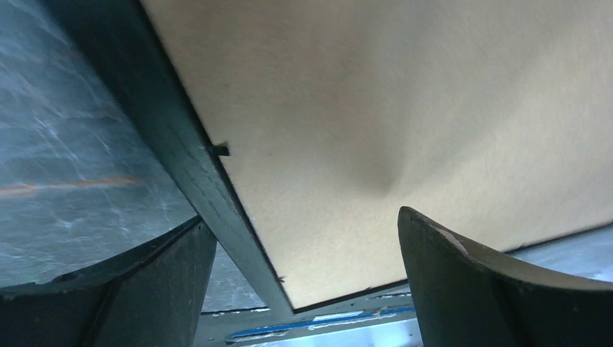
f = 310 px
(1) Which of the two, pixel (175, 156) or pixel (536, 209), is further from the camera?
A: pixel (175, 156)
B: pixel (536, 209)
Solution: B: pixel (536, 209)
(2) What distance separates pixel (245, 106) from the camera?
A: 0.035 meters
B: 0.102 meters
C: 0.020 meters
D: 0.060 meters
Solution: B: 0.102 meters
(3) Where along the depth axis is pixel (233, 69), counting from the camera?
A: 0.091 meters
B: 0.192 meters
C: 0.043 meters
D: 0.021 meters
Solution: A: 0.091 meters
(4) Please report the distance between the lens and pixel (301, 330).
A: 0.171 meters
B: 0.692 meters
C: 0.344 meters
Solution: C: 0.344 meters
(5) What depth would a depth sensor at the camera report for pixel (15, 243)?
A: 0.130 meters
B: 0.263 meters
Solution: A: 0.130 meters
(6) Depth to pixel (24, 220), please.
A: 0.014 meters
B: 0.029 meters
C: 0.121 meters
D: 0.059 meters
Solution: C: 0.121 meters
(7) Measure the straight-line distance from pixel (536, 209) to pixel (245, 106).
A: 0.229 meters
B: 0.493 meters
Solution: A: 0.229 meters
